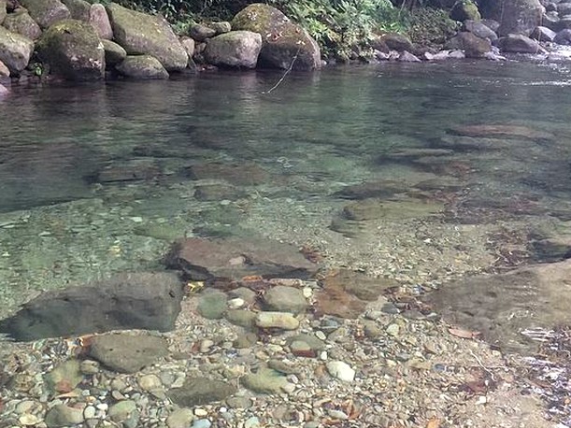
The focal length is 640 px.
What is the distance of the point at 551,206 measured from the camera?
5267 mm

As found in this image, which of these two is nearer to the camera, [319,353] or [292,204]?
[319,353]

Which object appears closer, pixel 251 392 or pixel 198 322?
pixel 251 392

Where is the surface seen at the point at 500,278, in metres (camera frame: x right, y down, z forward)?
(1.25, 0.37, 3.71)

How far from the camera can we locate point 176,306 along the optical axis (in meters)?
3.38

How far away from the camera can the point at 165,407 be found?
2570 millimetres

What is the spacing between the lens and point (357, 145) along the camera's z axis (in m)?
7.33

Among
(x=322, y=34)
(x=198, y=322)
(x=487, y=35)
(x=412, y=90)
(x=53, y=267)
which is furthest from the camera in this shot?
(x=487, y=35)

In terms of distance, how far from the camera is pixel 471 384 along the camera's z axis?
2.75 metres

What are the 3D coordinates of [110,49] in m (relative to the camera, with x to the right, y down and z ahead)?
(-3.16, -2.96, 11.43)

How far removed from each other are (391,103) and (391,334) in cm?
762

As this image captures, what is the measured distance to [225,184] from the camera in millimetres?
5592

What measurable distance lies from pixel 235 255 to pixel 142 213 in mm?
1122

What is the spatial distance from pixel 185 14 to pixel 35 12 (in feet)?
13.0

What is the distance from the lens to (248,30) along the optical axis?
1387cm

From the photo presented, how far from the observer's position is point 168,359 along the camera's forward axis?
2908mm

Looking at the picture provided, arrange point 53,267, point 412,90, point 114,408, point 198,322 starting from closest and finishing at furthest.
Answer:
1. point 114,408
2. point 198,322
3. point 53,267
4. point 412,90

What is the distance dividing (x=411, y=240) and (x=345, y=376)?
178cm

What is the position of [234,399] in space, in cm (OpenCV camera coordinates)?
(-21, 77, 264)

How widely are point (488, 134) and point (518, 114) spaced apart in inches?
70.6

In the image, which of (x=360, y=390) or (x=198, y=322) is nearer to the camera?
(x=360, y=390)

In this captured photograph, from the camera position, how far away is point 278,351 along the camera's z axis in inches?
118

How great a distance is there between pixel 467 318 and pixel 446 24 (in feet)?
66.2
